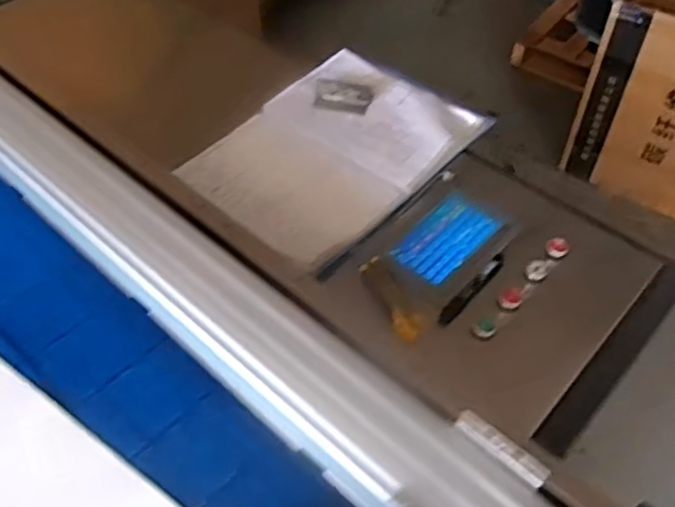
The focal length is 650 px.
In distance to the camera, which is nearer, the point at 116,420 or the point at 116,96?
the point at 116,420

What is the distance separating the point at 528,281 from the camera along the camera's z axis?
0.87 meters

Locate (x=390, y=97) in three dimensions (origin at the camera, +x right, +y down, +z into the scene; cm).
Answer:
(9.0, -26.2, 109.6)

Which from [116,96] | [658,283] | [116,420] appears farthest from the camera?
[116,96]

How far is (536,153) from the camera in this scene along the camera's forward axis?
7.571ft

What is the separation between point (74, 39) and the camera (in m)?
1.41

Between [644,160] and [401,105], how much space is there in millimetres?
1086

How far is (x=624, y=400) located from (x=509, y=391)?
29.88 inches

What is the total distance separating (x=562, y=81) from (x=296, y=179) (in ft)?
5.22

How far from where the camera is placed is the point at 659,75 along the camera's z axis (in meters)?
1.70

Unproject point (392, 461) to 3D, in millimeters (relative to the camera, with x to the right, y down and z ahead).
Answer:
(49, 185, 579)

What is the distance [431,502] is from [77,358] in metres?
0.46

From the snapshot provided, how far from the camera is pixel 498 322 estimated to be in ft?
2.74

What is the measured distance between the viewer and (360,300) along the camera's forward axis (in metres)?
0.79

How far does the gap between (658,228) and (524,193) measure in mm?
1161

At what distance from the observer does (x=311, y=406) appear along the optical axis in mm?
618

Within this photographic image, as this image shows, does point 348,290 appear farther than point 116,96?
No

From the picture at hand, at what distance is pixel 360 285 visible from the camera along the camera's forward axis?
2.707 ft

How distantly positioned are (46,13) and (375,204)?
34.94 inches

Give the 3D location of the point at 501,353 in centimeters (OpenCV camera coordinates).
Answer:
(20.5, 12.5, 81.7)

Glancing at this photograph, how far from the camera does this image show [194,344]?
28.33 inches

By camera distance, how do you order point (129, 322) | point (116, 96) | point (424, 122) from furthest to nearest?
point (116, 96) > point (424, 122) > point (129, 322)

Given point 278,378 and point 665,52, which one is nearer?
point 278,378
